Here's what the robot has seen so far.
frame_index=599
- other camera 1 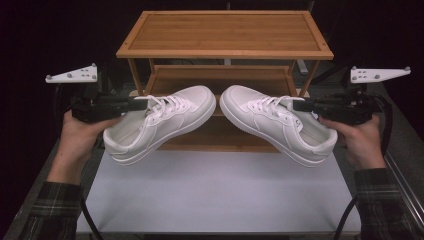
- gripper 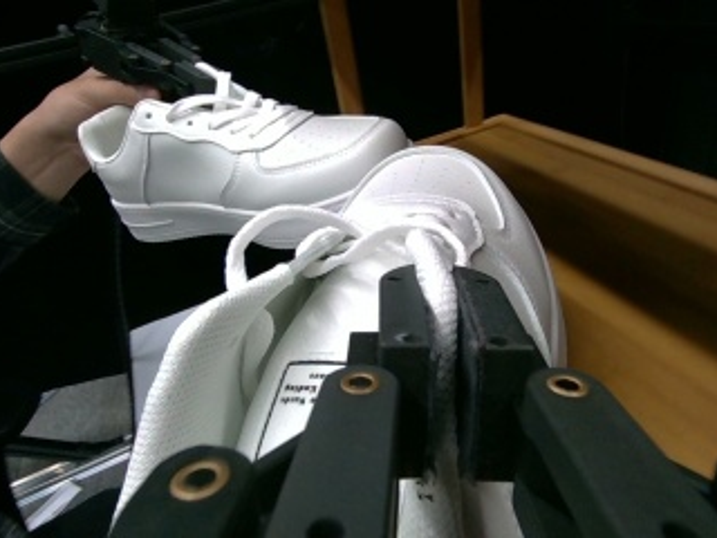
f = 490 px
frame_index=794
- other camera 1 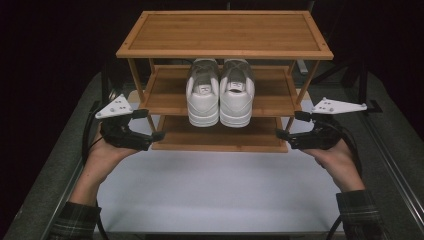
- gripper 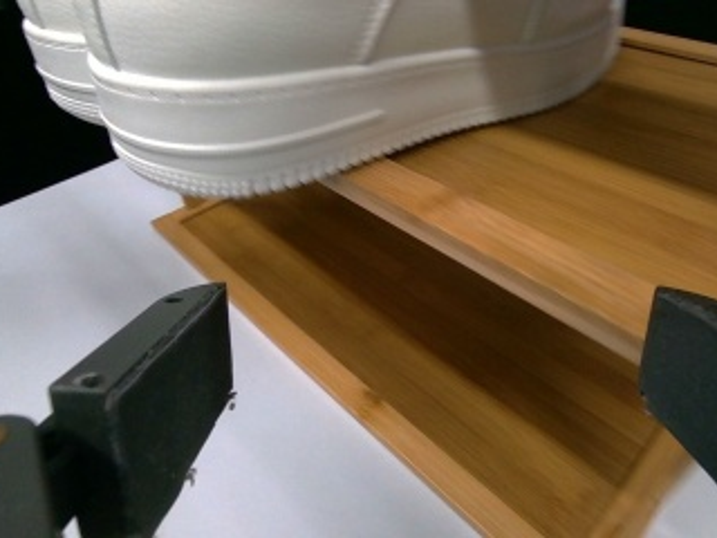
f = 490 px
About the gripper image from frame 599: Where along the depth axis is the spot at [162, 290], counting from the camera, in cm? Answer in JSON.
{"estimate_cm": 128.5}

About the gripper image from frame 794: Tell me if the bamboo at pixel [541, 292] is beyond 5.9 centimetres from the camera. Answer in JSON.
{"estimate": true}

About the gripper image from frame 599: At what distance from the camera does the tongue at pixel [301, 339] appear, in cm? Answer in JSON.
{"estimate_cm": 14.8}

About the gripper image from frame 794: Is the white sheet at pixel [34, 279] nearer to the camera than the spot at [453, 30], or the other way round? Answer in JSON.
{"estimate": "spot at [453, 30]"}

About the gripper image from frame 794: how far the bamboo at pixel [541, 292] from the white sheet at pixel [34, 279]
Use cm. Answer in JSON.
{"estimate_cm": 46.6}

